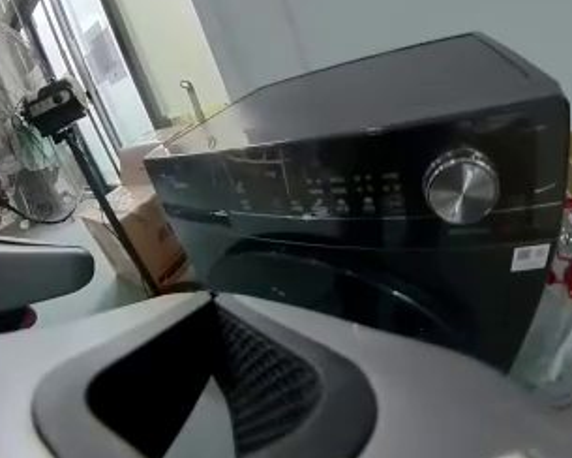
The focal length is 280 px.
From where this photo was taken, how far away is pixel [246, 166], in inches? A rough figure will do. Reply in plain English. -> It's about 13 inches away.
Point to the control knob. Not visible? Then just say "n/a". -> [462, 184]
